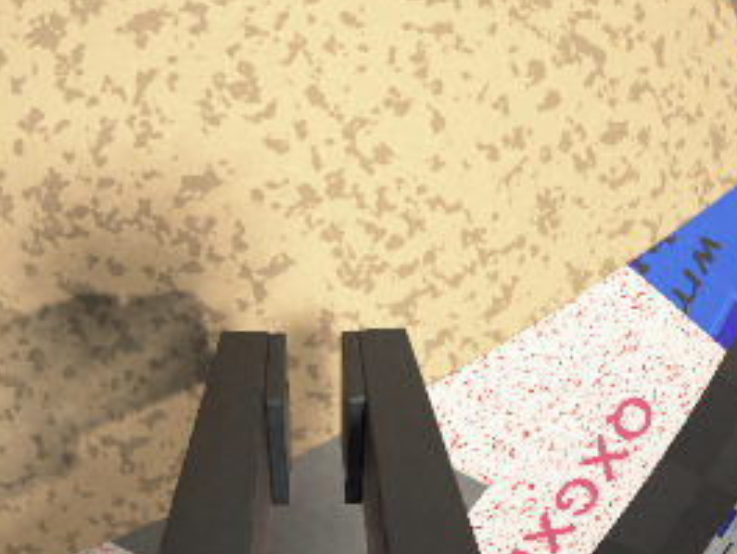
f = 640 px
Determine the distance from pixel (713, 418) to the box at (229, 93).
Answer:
about 291 mm
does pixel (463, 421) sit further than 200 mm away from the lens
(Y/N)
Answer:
Y
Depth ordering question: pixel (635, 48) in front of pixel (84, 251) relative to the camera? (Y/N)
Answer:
N
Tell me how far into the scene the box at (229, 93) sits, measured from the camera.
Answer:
about 125 mm
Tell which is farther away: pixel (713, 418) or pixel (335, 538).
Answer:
pixel (713, 418)
